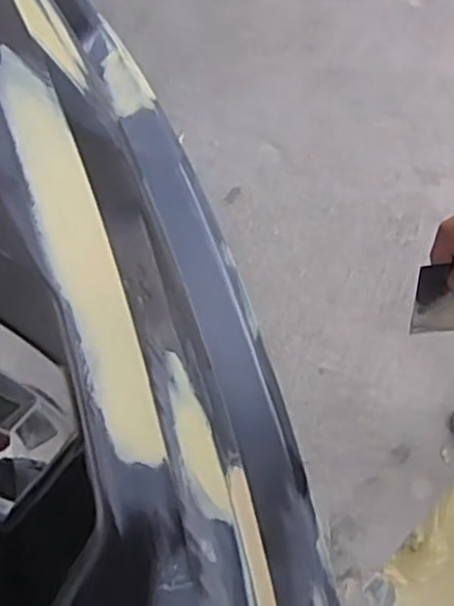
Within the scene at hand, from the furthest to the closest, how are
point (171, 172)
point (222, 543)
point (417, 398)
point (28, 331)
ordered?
1. point (417, 398)
2. point (171, 172)
3. point (222, 543)
4. point (28, 331)

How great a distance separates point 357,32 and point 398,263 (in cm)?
51.7

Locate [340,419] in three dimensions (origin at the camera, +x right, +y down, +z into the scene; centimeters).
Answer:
(22.1, 21.8, 134.2)

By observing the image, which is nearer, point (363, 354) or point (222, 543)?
point (222, 543)

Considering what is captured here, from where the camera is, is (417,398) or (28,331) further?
(417,398)

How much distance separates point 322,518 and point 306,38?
3.211ft

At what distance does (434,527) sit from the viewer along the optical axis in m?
0.31

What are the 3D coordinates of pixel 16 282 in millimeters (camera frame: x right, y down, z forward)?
(-114, -13, 385)

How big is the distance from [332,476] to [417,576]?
1042mm

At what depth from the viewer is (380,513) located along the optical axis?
130.6cm

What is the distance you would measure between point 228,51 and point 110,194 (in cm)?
87.4

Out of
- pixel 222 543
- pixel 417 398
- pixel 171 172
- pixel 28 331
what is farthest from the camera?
pixel 417 398

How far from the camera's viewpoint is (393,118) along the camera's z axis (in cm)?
140.1

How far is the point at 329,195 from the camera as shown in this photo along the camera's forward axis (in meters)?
1.41

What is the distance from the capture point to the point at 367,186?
4.589 ft

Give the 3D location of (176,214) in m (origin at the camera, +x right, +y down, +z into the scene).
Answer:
(-0.065, -0.118, 0.890)

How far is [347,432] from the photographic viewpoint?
133.9 centimetres

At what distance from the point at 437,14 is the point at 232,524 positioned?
1.19m

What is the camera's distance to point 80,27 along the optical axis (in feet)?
2.97

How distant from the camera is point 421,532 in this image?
30.9cm

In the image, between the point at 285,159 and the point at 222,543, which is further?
the point at 285,159

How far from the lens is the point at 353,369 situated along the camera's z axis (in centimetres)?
135.6

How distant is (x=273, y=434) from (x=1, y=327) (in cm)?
54.7
